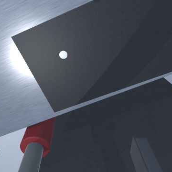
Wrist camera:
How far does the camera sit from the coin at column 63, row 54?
14.6 inches.
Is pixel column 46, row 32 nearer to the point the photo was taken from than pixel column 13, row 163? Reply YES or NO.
YES.
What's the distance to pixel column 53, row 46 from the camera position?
14.3 inches.
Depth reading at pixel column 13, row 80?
15.5 inches.
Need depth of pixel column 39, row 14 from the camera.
13.0 inches.
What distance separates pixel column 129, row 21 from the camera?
13.8 inches.
